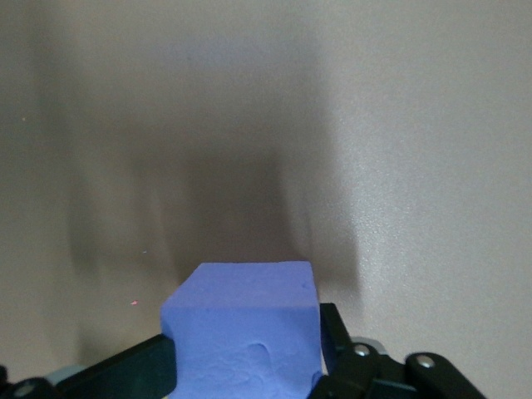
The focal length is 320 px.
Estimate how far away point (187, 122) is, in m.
0.168
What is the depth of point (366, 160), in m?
0.161
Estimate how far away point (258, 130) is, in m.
0.165
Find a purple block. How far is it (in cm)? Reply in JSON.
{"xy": [241, 322], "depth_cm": 12.1}
